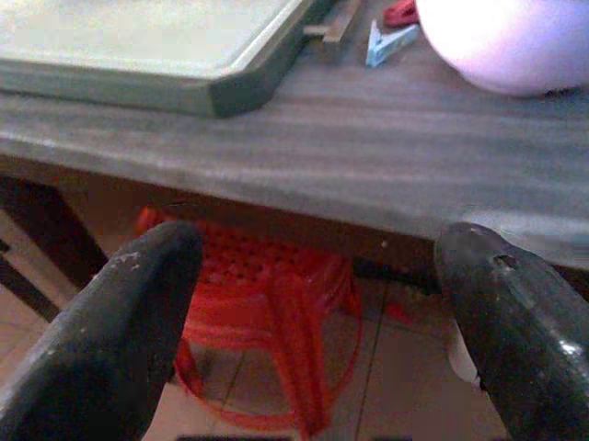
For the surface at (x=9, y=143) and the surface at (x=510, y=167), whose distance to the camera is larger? the surface at (x=9, y=143)
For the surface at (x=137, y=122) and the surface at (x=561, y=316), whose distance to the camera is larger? the surface at (x=137, y=122)
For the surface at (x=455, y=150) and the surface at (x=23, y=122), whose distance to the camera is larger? the surface at (x=23, y=122)
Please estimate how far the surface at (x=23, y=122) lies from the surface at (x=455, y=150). 27.2 centimetres
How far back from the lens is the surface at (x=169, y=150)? 22.2 centimetres
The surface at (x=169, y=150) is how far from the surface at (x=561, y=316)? 20.8 centimetres
